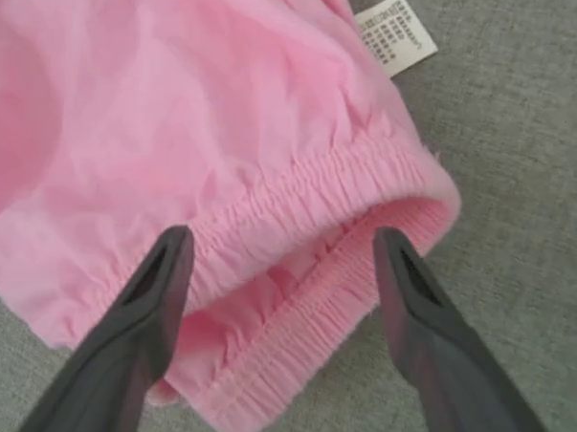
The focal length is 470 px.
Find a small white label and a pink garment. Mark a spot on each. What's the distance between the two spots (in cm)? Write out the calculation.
Small white label: pixel (397, 34), depth ≈ 16.0 cm
Pink garment: pixel (133, 77), depth ≈ 16.9 cm
Difference in the image plane ≈ 9.3 cm
Depth difference = 16.9 - 16.0 = 0.9 cm
Total distance = sqrt(difference in the image plane^2 + depth difference^2) = sqrt(9.3^2 + 0.9^2) = 9.3 cm
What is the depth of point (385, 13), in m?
0.163
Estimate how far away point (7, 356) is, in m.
0.192
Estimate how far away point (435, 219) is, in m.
0.126
